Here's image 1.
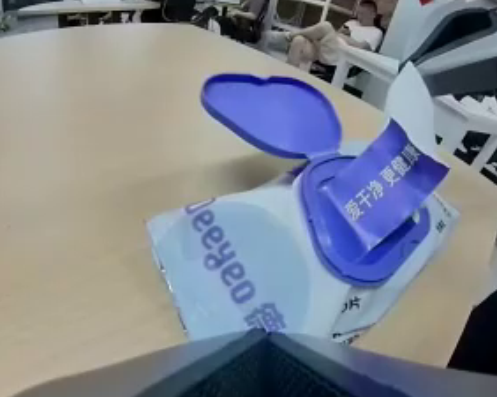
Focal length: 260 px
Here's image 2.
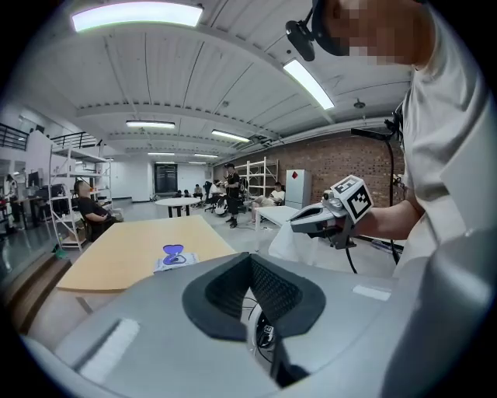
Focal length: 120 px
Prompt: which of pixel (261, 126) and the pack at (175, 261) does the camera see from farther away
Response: Pixel (261, 126)

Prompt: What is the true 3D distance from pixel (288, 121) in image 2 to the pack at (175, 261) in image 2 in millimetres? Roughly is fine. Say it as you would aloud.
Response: Three thousand seven hundred ninety-two millimetres

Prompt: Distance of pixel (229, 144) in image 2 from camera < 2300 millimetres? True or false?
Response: False

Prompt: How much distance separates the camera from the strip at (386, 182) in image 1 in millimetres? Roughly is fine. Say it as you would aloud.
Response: One hundred twenty-seven millimetres

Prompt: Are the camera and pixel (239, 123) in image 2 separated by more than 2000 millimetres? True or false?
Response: True

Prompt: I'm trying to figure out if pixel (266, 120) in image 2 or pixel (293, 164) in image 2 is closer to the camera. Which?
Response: Pixel (266, 120) in image 2

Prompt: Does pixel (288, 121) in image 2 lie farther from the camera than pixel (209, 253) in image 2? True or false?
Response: True

